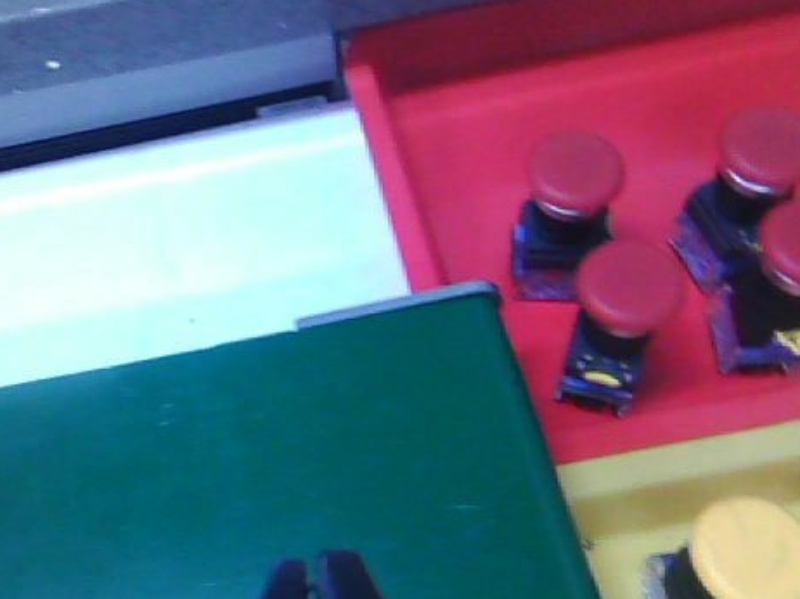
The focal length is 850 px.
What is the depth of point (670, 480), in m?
0.325
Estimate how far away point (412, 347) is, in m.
0.311
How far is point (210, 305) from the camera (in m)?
0.412
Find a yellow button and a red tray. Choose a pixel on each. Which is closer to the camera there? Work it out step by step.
Yellow button: pixel (754, 558), depth ≈ 26.4 cm
Red tray: pixel (458, 90), depth ≈ 45.6 cm
Comparison: 26.4 < 45.6
Answer: yellow button
